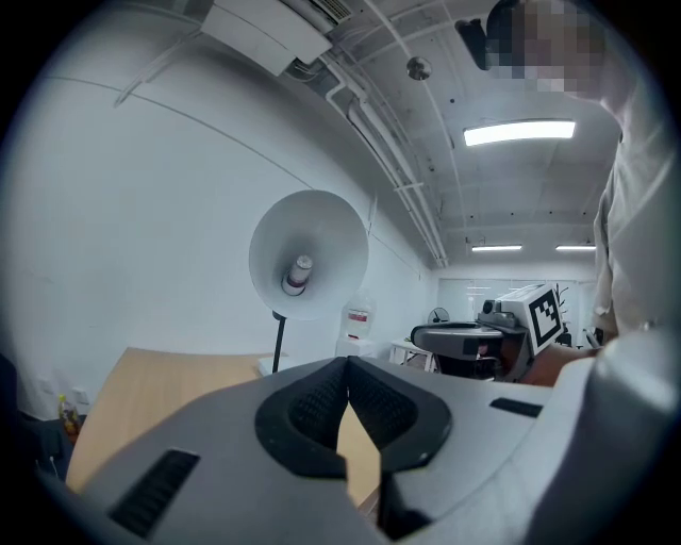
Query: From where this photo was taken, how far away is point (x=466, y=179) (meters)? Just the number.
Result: 2.434
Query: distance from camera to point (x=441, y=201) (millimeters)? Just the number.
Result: 3264
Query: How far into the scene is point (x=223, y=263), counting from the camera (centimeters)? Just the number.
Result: 83.5
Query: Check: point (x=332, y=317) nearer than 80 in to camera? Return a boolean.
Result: true
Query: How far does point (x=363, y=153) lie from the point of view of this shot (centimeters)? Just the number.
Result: 195.7
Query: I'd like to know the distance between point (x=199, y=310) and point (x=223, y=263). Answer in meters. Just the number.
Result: 0.309
